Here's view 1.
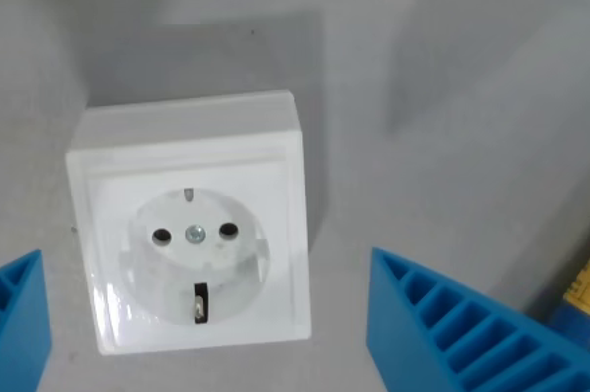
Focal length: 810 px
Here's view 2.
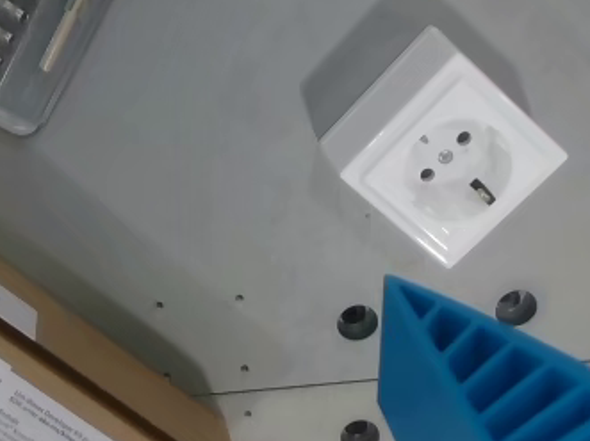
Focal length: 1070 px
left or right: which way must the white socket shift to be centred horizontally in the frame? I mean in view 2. Left
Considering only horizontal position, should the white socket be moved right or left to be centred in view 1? Right
